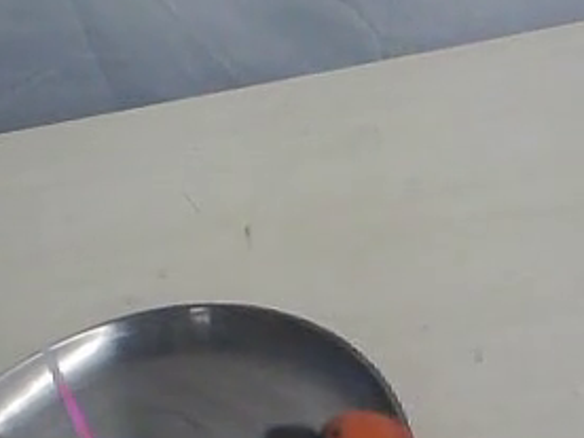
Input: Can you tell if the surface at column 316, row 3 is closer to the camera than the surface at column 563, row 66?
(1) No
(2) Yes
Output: (1)
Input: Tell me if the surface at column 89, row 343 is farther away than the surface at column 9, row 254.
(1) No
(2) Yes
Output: (1)
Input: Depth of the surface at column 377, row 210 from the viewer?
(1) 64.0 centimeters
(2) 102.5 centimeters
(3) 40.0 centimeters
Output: (1)
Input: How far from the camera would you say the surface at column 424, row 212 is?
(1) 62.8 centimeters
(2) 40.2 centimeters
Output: (1)
